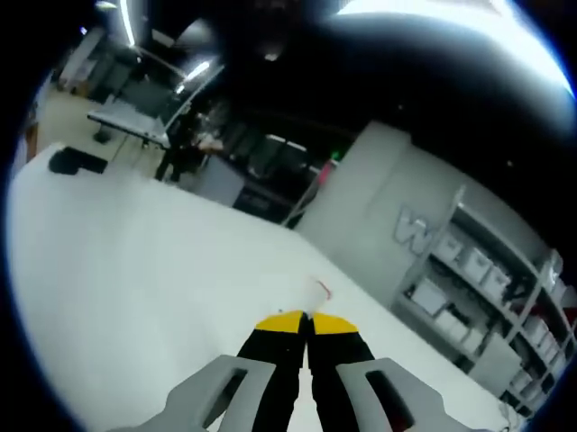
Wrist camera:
Measured point to point, the surface at x=274, y=157 and the bag at x=313, y=295 are 12 ft apart.
Measured point to point, the surface at x=407, y=189 and the surface at x=347, y=232 are 3 ft apart.
Measured point to point, the surface at x=174, y=338 and the surface at x=441, y=253 are 7 ft apart.
Measured point to point, the surface at x=432, y=259 and the surface at x=342, y=311 are 7 ft apart.
